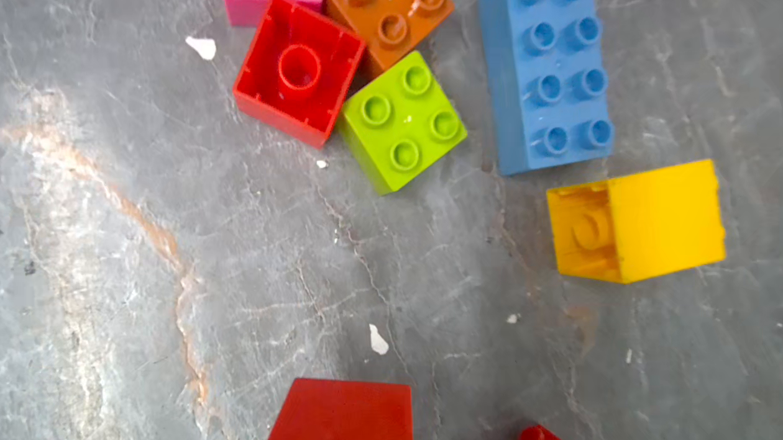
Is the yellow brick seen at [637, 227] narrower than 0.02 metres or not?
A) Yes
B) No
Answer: B) No
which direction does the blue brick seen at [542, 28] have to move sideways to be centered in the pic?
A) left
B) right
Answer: A) left
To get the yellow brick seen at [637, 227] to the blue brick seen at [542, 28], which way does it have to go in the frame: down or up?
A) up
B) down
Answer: A) up
